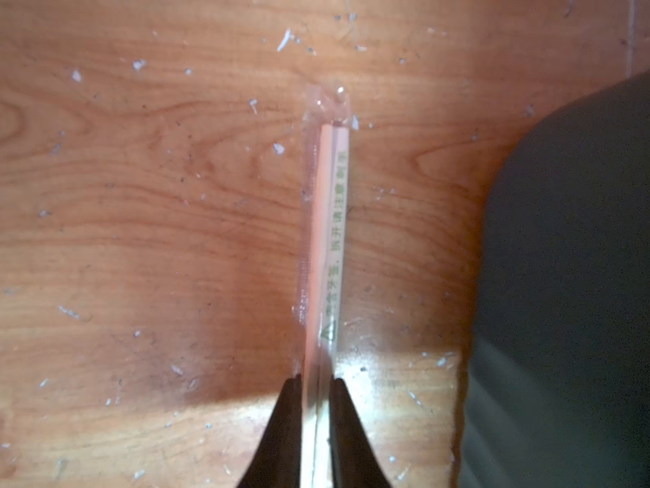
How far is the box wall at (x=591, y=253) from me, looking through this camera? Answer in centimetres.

The box wall at (x=591, y=253) sits about 6.4 centimetres away.

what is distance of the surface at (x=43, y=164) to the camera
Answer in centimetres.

8.0 centimetres or so.

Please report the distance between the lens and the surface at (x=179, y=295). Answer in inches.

About 3.6 inches from the camera.

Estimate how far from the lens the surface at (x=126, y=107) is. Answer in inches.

Around 3.2 inches.

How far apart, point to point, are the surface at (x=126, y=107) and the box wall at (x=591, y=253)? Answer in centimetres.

Best guess: 13.0 centimetres.

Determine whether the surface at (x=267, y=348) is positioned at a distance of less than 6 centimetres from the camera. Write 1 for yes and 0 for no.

0

